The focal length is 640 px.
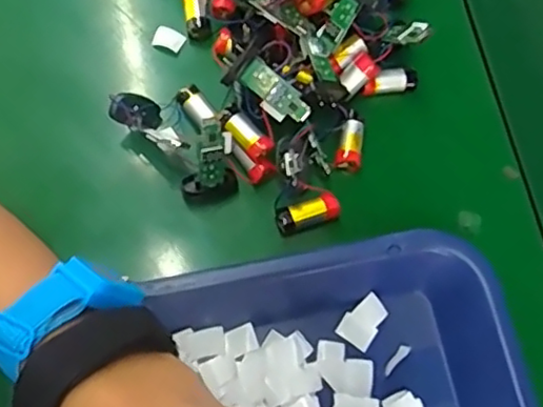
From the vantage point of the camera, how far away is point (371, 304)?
0.36 m

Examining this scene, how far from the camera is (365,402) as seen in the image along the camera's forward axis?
0.35 metres

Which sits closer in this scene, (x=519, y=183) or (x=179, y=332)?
(x=179, y=332)

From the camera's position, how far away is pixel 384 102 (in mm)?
414

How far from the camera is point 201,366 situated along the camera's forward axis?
0.35 m

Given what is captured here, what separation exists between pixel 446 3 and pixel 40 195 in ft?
0.94

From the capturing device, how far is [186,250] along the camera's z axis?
376mm

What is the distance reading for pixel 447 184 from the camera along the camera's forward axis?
0.40 m

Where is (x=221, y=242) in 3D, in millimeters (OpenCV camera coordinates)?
(-30, 23, 382)

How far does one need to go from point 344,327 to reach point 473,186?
0.12 metres

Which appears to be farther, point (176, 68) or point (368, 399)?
point (176, 68)

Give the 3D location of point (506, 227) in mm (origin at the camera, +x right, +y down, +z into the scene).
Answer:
(144, 15, 389)

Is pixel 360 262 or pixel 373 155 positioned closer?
pixel 360 262

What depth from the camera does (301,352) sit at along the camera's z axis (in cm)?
35.5

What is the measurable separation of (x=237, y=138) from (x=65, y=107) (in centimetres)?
11.3

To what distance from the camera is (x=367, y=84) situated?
15.74 inches

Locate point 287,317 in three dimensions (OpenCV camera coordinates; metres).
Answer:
(0.009, 0.064, 0.365)

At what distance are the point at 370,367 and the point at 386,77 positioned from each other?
0.18 metres

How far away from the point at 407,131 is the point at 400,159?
0.02 m

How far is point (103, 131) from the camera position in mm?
385

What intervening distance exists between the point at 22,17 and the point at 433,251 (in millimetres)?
296
